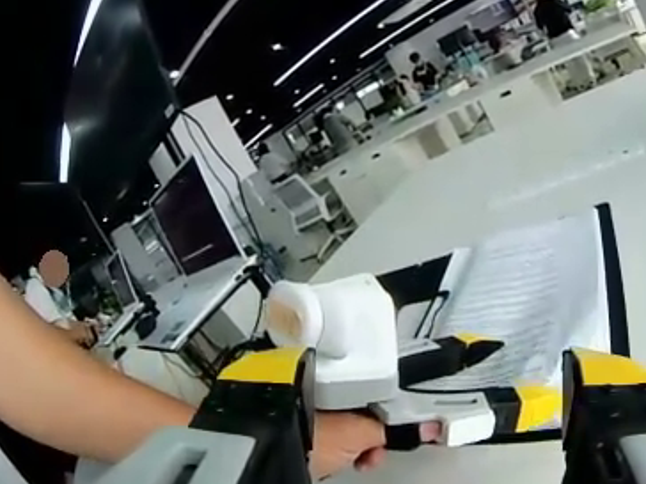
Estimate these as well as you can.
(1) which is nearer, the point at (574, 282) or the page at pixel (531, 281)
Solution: point at (574, 282)
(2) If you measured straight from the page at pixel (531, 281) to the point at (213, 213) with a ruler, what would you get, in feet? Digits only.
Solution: 2.0
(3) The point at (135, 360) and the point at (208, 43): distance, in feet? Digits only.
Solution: 11.4
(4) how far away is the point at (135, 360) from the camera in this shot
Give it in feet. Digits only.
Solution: 5.5
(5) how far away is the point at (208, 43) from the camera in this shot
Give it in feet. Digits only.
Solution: 12.3
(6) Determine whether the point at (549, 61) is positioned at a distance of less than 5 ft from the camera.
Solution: No
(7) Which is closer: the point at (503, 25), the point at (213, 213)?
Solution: point at (213, 213)
